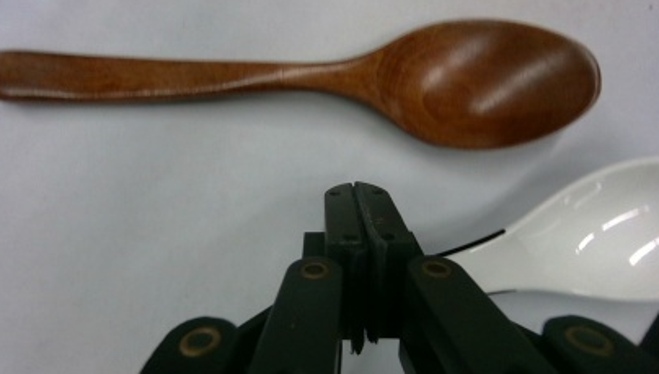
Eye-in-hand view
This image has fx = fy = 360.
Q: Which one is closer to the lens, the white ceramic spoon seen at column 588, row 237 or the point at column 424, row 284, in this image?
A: The point at column 424, row 284
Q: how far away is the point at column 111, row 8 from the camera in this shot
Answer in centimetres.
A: Roughly 11.4 centimetres
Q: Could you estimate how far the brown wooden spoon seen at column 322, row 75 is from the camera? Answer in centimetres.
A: Roughly 10.7 centimetres
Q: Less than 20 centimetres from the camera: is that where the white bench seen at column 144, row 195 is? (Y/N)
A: Y
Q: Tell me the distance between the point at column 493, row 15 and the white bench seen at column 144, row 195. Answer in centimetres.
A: Roughly 13.2 centimetres
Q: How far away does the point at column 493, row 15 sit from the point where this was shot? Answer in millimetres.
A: Roughly 124 millimetres
